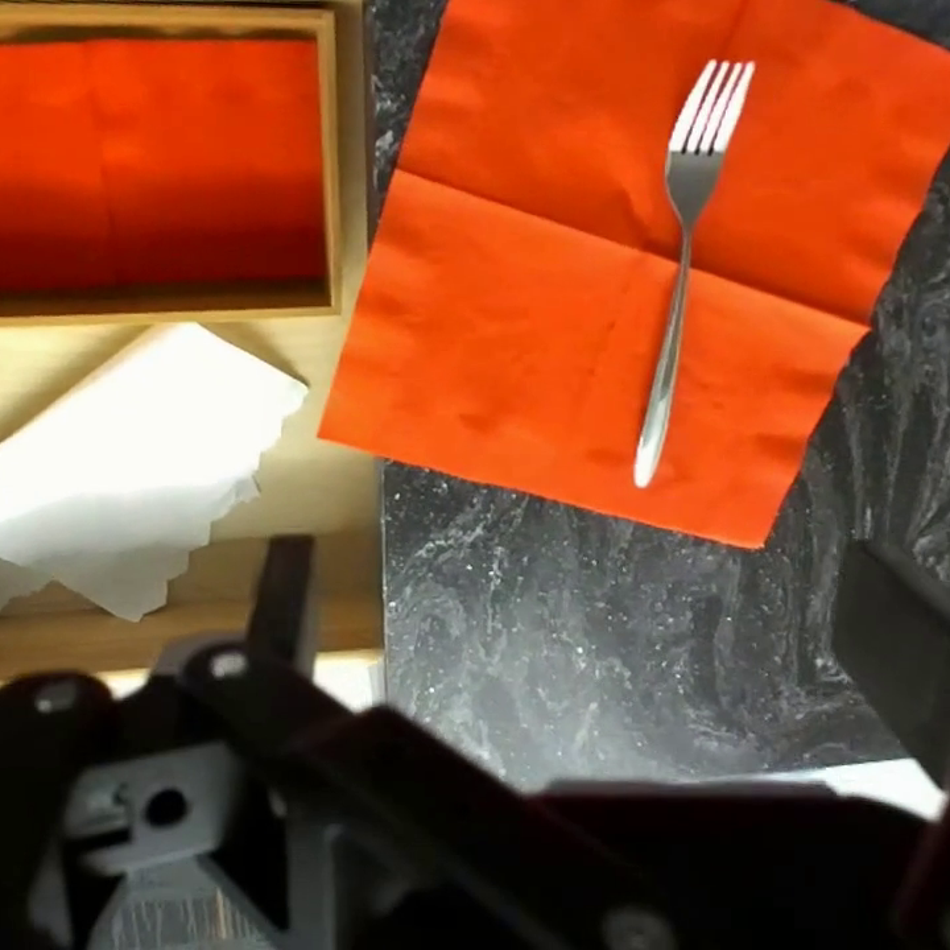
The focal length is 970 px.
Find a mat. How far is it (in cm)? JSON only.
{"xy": [499, 355], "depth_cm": 45.1}
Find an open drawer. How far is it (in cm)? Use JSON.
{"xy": [102, 318], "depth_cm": 51.3}
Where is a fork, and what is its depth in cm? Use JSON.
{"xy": [680, 296], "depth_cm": 44.7}
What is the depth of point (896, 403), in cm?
48.9
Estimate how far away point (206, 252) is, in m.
0.56
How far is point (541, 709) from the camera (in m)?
0.53
